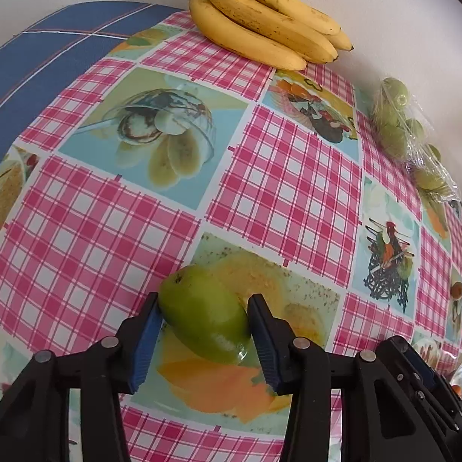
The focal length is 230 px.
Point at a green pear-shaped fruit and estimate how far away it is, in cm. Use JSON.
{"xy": [204, 317], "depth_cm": 9.6}
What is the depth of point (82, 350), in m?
0.11
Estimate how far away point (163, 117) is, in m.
0.16
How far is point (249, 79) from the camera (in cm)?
19.2
